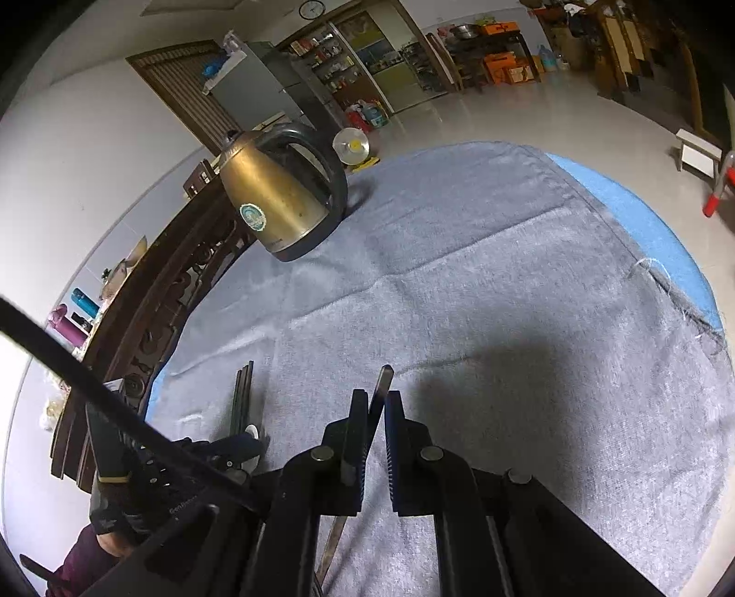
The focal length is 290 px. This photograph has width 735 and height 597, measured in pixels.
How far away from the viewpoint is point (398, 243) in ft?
1.05

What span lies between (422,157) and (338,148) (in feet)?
6.99

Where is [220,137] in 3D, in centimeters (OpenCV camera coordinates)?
(-138.5, -156.7, 212.4)

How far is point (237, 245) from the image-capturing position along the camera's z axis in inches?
33.28

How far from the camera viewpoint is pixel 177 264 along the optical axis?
0.63m

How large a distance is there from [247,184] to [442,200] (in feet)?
0.90

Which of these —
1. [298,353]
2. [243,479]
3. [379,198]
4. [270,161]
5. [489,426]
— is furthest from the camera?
[379,198]

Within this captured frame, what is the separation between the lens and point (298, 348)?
29.7cm

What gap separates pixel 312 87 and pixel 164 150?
1958mm

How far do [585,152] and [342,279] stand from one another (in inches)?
66.63

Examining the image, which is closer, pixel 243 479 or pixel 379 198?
pixel 243 479

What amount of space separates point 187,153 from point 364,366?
248.6cm

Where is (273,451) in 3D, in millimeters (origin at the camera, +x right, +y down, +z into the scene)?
(-89, 140, 226)

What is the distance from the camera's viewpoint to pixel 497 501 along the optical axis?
0.06 metres

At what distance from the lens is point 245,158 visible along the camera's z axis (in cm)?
34.8

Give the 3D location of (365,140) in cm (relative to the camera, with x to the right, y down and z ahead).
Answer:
(-2.3, -142.2, 227.4)

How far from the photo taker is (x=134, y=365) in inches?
18.36

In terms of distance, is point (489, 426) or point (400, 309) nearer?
point (489, 426)

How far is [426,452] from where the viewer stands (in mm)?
75

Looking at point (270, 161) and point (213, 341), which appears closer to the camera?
point (270, 161)

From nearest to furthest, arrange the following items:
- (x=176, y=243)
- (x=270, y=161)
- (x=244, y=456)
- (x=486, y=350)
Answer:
(x=486, y=350) < (x=244, y=456) < (x=270, y=161) < (x=176, y=243)

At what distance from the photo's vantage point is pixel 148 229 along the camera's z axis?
1400mm

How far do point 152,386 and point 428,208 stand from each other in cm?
65.5
